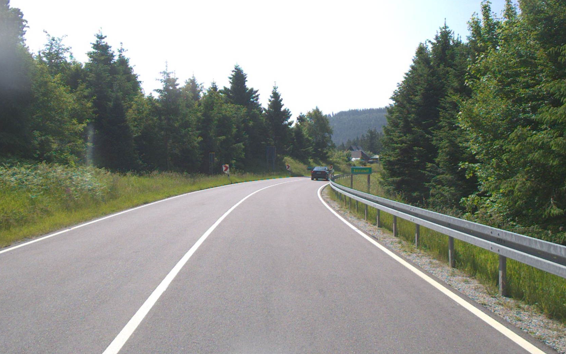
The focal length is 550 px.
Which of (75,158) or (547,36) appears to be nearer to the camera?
(547,36)

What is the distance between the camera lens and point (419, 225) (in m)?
12.1

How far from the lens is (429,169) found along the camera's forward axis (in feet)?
126

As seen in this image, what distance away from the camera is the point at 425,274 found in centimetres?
803

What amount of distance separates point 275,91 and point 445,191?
2073 inches

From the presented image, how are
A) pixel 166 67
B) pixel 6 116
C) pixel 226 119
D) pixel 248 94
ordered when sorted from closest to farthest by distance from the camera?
pixel 6 116 < pixel 166 67 < pixel 226 119 < pixel 248 94

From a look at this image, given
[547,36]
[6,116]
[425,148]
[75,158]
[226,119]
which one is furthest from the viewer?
[226,119]

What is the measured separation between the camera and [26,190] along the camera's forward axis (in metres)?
17.8

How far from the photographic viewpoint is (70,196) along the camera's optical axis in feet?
65.9

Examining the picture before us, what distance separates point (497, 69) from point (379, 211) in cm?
764

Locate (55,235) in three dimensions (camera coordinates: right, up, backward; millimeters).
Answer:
(-5193, -1264, -12424)

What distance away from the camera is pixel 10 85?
76.4ft

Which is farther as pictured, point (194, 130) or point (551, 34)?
point (194, 130)

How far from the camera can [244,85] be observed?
7882 cm

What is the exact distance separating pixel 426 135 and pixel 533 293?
3038 cm

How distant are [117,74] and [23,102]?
24.4m

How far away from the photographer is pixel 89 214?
1665 centimetres

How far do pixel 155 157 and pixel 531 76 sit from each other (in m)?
33.4

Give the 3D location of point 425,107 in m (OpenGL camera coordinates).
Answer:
(9.89, 4.63, -38.13)

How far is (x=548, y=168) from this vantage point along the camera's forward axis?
46.0 feet

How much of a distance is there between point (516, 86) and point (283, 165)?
6193 cm

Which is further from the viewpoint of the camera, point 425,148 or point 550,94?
point 425,148

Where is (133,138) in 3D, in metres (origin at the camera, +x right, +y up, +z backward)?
(-12.07, 2.92, -43.95)
